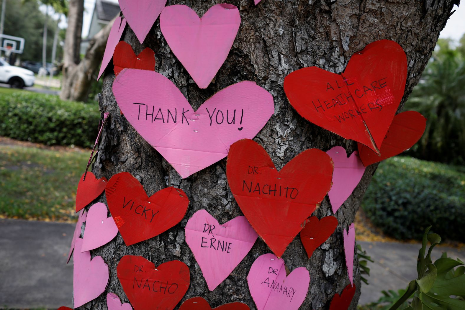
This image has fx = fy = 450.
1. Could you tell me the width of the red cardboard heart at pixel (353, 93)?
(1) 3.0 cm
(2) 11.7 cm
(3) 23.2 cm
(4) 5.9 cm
(3) 23.2 cm
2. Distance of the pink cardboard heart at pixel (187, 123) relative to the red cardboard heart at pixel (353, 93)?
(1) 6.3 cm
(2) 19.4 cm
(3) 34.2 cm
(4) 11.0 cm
(3) 34.2 cm
